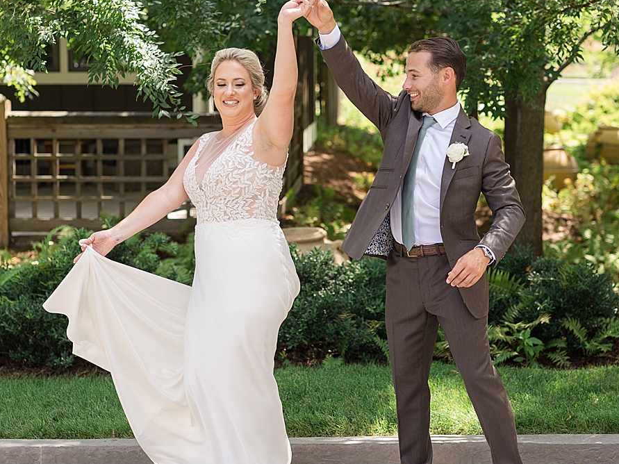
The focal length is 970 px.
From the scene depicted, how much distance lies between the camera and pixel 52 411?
557 cm

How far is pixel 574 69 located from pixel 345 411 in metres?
45.3

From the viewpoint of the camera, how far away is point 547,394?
5826mm

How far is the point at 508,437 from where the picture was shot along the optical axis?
14.2 feet

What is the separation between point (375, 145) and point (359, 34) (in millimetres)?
7986

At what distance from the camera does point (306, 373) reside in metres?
6.46

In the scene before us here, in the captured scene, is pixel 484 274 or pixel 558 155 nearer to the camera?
pixel 484 274

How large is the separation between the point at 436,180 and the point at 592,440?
1781mm

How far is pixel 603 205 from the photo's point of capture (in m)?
13.8

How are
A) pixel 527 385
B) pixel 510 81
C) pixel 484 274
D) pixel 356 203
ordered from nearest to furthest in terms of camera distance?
pixel 484 274, pixel 527 385, pixel 510 81, pixel 356 203

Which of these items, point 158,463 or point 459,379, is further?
point 459,379

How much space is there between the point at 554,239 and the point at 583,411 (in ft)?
24.5

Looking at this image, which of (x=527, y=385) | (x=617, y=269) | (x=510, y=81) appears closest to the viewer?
(x=527, y=385)

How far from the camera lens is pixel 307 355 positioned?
277 inches

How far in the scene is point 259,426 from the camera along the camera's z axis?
4.50 m

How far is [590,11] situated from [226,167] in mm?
3505

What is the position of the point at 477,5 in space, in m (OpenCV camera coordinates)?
(1.24, -1.67, 7.12)

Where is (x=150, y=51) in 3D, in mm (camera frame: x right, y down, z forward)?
(-952, -1078, 5769)

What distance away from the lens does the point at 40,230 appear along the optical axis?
10747mm

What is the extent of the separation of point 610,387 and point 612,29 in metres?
2.33

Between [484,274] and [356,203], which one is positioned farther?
[356,203]

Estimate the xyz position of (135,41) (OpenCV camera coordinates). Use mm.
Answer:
(-1015, -1110, 5610)

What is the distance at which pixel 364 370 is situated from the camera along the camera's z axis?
6.52m
